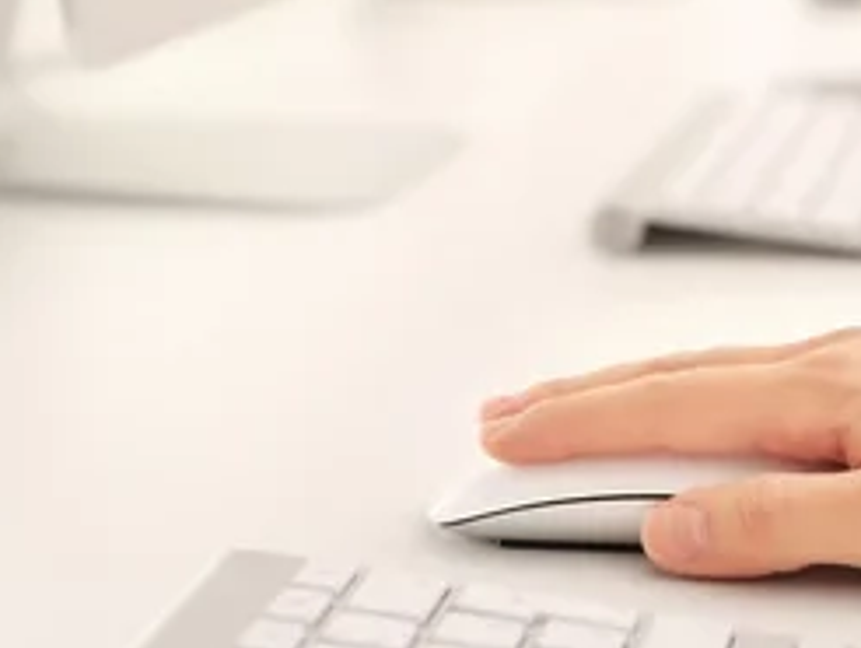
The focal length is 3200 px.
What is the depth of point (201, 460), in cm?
85.0
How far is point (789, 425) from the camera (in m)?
0.804
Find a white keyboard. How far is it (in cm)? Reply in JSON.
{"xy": [827, 173], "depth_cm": 108.3}
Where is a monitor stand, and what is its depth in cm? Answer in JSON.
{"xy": [187, 162], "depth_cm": 114.0}
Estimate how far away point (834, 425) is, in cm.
80.1
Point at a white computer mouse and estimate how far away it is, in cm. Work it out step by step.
Location: (582, 499)
Edge pixels: (432, 516), (799, 467)
Span in the image = √((799 − 432)² + (516 − 467)²) = 370 px
Real span ≈ 9.1 cm
Depth = focal length × real span / span in the image = 3200 × 9.1 / 370 = 78.7 cm
